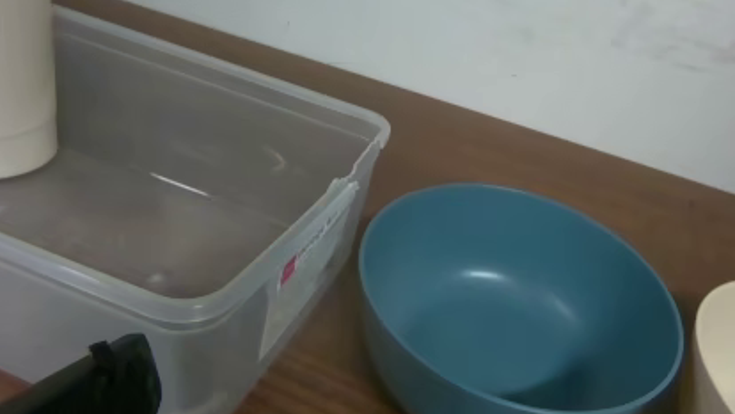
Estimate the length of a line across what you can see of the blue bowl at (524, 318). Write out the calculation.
Actual span ≈ 15.9 cm
Edges: (364, 323), (679, 323)
Span in the image = 679 - 364 = 315 px
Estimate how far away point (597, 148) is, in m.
0.632
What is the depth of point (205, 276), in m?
0.338
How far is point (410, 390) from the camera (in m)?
0.255
